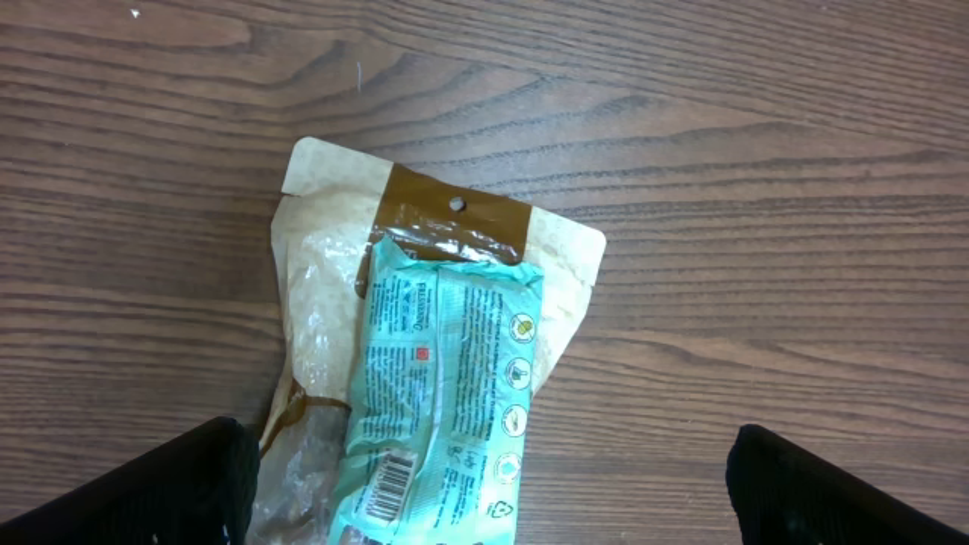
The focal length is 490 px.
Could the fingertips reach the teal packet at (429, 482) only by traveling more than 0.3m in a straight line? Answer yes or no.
no

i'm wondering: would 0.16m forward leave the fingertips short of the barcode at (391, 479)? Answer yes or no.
no

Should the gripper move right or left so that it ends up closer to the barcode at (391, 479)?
left

